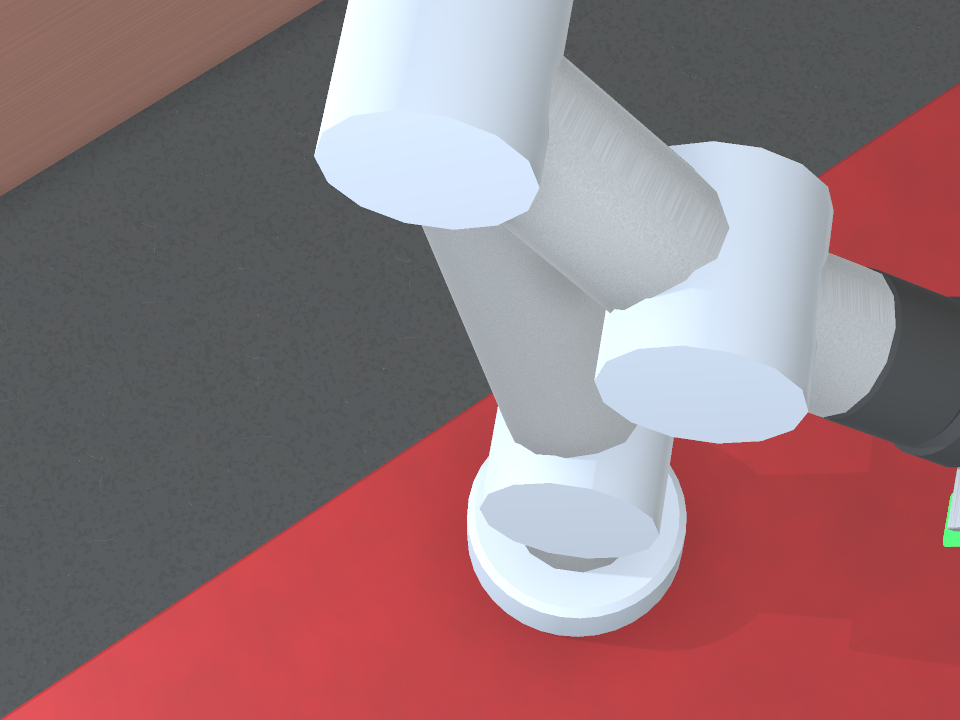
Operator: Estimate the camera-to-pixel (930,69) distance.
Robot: around 2.74 metres
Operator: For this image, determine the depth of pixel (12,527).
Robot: around 2.53 metres
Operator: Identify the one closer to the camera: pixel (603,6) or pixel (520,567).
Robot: pixel (520,567)
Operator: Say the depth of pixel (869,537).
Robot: around 1.51 metres
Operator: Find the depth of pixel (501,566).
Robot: around 1.47 metres
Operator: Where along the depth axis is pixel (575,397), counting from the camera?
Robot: around 1.29 metres
